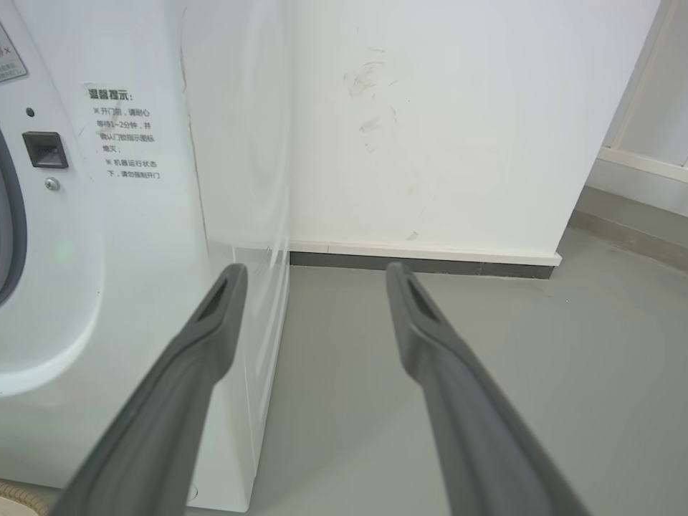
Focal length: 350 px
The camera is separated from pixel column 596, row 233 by 49.3 in.
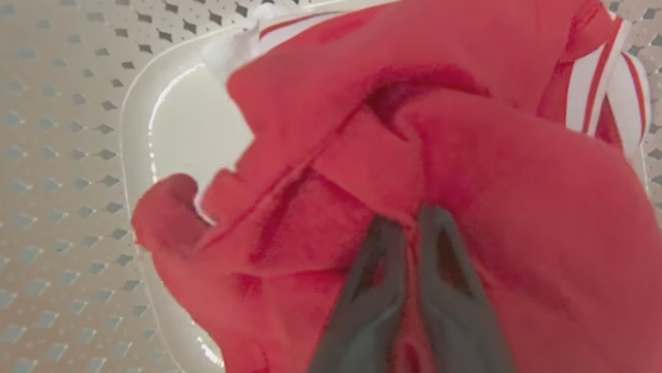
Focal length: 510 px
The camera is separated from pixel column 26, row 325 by 7.7 in.
